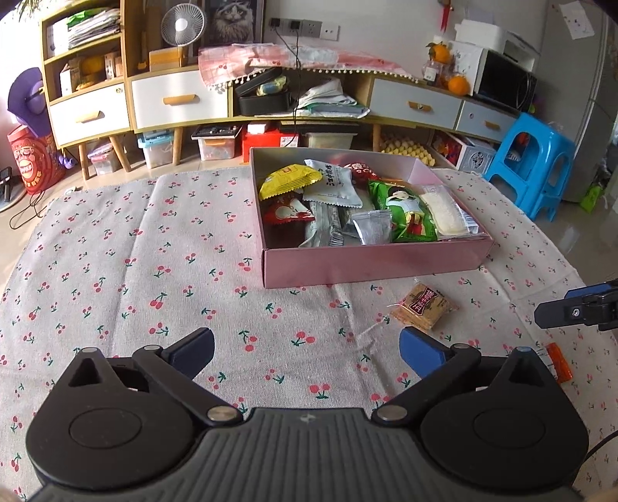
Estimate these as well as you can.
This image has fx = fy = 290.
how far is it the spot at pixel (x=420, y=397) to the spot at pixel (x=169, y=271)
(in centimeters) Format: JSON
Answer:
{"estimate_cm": 23.9}
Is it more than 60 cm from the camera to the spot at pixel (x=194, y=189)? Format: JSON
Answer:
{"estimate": false}
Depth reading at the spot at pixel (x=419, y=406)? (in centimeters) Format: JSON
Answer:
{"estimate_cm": 6.1}
